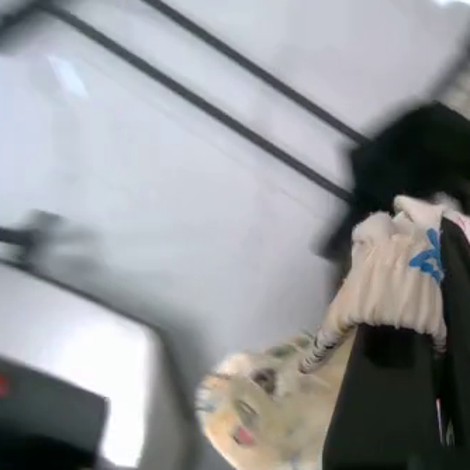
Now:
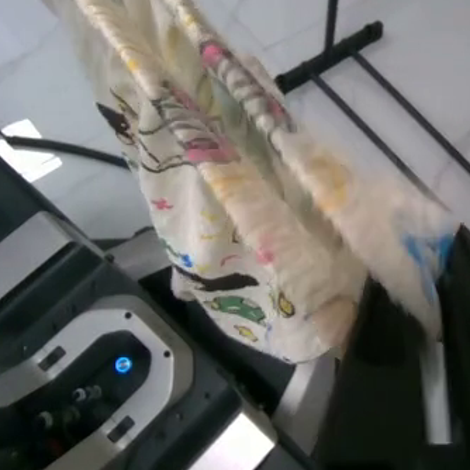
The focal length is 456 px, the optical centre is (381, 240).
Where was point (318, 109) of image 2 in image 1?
[73, 49]
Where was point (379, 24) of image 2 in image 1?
out of view
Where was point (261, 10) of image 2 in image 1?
out of view
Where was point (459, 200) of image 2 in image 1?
[291, 134]
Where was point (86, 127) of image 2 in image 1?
out of view
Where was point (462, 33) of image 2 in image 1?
out of view
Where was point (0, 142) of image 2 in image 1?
out of view
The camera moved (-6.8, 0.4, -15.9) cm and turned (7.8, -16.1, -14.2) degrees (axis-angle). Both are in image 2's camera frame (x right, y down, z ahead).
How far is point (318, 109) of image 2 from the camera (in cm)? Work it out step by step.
In image 1: (73, 49)
Lens distortion: too large to triangulate
Depth by eye ~ 117.6 cm
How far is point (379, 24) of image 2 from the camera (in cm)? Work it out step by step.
In image 1: out of view, so can't triangulate
Depth by eye ~ 125.9 cm
